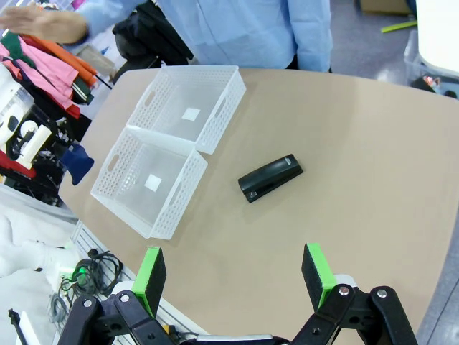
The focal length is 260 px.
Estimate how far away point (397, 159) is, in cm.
39.3
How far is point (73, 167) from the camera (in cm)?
49.8
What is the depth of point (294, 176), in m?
0.471
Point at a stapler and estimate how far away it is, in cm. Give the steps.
Location: (270, 177)
Opposite edges: (242, 192), (297, 160)
Span in pixels = √((297 − 242)² + (192 − 160)²) = 64 px
True span ≈ 11.3 cm
Distance from the camera = focal length × true span / span in pixels = 260 × 11.3 / 64 = 45.9 cm
